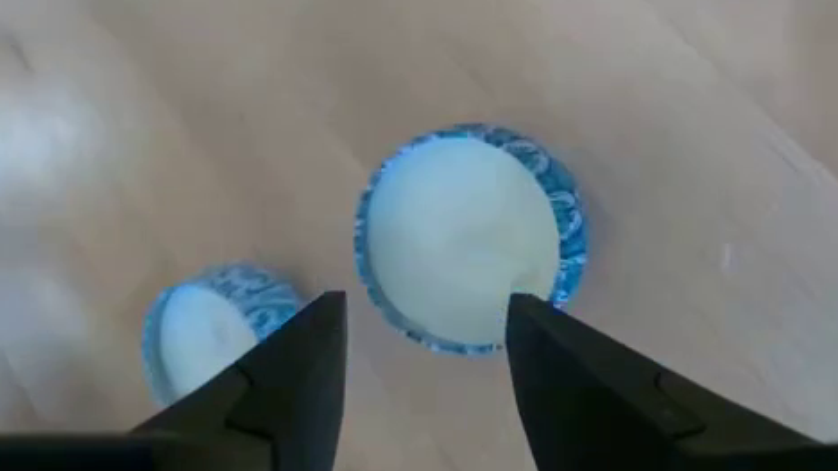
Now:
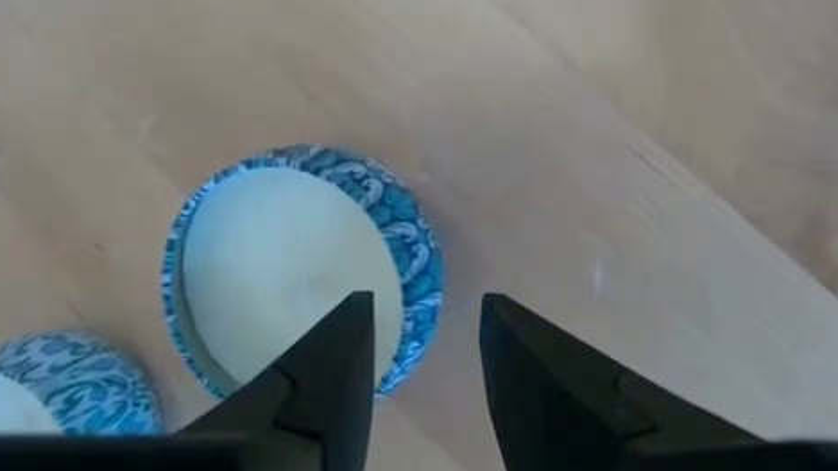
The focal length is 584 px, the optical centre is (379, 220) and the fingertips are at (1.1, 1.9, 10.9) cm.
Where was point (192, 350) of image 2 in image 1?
[373, 282]
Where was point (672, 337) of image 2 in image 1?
[792, 313]
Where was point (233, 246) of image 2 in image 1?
[418, 201]
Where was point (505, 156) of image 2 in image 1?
[652, 142]
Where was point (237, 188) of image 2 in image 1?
[426, 154]
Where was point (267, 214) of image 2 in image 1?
[452, 175]
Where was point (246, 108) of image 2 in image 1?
[424, 89]
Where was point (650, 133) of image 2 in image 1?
[793, 133]
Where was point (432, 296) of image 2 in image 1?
[580, 255]
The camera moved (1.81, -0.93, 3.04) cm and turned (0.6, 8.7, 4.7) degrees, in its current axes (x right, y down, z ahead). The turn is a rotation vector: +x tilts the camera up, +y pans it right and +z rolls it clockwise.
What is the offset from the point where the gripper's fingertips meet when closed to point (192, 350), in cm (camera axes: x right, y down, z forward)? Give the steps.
Match in image 1: (373, 282)
Lens distortion: small
Corrected for the turn = (373, 282) rotated by (-0.6, -8.7, -4.7) degrees = (289, 293)
Disparity in x = 289 - 192 = 97 px
Pixels from centre = 289 - 379 = -90 px
Depth = (focal length × move right - pixels from centre × move ahead) / disparity = (584 × 1.81 - (-90) × 3.04) / 97 = (1057.04 - (-273.6)) / 97 = 1330.64 / 97 = 13.7 cm
Right of the camera = (x - centre x) × depth / focal length = (192 - 379) × 13.7 / 584 = -4.4 cm
Down from the camera = (y - centre y) × depth / focal length = (350 - 220) × 13.7 / 584 = 3.0 cm
From the fingertips = (right, down, depth) - fingertips = (-4.4, 3.0, 13.7) - (1.1, 1.9, 10.9) = (-5.5, 1.1, 2.8) cm
Between the fingers? no
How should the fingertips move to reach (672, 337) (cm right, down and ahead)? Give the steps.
Match in image 1: (792, 313)
Lens distortion: small
Corrected for the turn = (792, 313) rotated by (-0.6, -8.7, -4.7) degrees = (677, 283)
Disparity in y = 283 - 337 = -54 px
Pixels from centre = 283 - 220 = 63 px
Depth = (focal length × move down - pixels from centre × move ahead) / disparity = (584 × (-0.93) - 63 × 3.04) / (-54) = (-543.12 - 191.52) / (-54) = -734.64 / (-54) = 13.6 cm
Right of the camera = (x - centre x) × depth / focal length = (672 - 379) × 13.6 / 584 = 6.8 cm
Down from the camera = (y - centre y) × depth / focal length = (337 - 220) × 13.6 / 584 = 2.7 cm
From the fingertips = (right, down, depth) - fingertips = (6.8, 2.7, 13.6) - (1.1, 1.9, 10.9) = (5.7, 0.8, 2.7) cm
Between the fingers? no
